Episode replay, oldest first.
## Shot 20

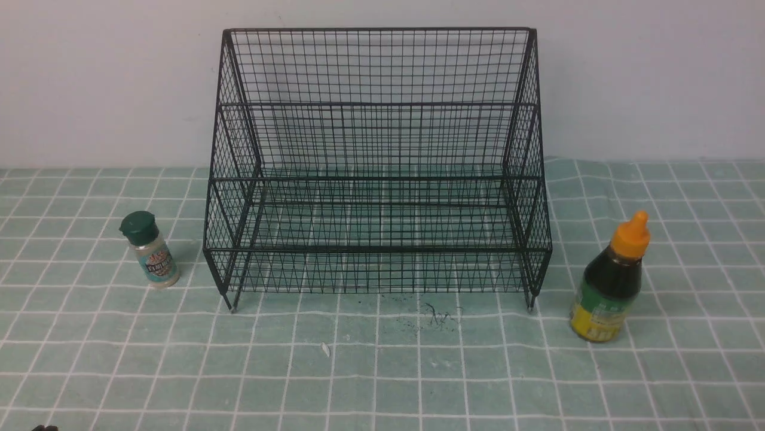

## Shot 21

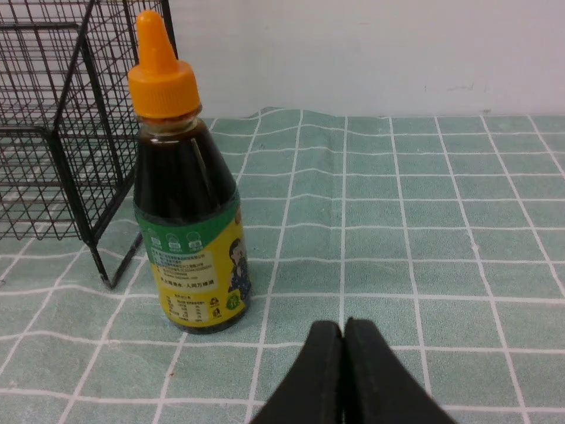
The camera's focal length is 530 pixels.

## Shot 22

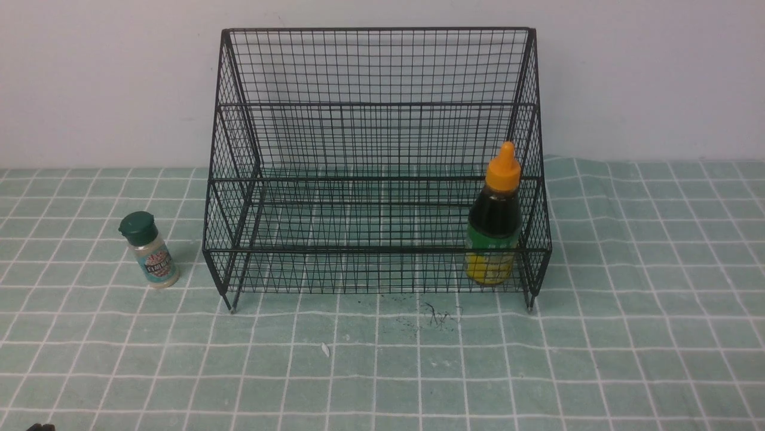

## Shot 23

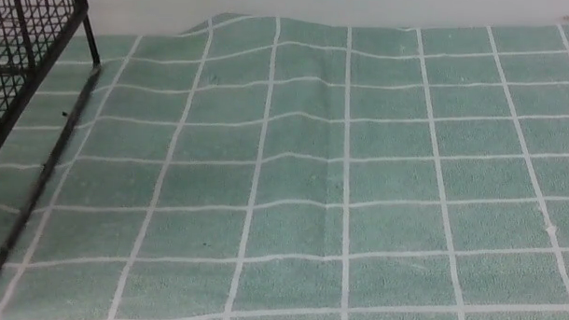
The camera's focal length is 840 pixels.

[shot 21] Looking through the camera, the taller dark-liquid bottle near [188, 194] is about 271 millimetres away.
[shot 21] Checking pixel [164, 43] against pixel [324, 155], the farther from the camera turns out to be pixel [324, 155].
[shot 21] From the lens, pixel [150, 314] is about 338 millimetres away.
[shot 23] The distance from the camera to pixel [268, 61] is 541 millimetres.
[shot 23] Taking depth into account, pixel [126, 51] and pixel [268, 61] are 98 millimetres apart.
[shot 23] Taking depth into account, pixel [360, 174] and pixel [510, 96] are 125 millimetres apart.
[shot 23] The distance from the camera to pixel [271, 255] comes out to 380 millimetres.
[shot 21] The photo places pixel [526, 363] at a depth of 294 millimetres.
